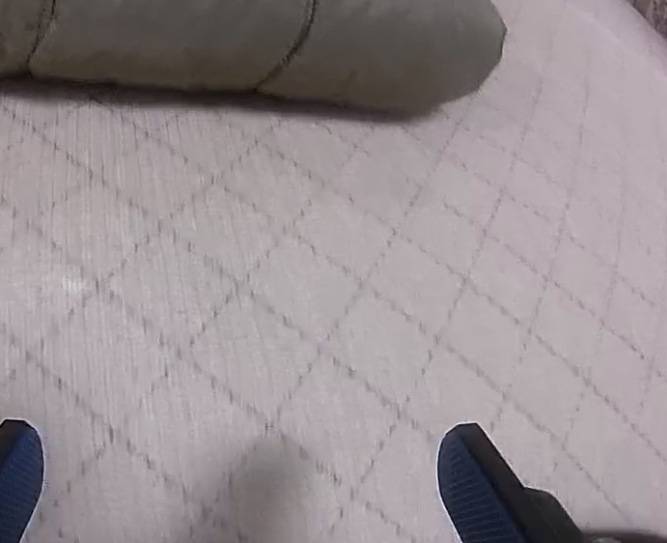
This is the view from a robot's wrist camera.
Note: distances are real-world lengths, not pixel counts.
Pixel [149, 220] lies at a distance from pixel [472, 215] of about 14.3 centimetres.
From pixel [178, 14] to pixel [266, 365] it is 13.1 centimetres.
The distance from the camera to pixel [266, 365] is 19.0 centimetres.
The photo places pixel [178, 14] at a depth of 19.9 centimetres.
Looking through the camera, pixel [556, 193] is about 29.8 centimetres away.
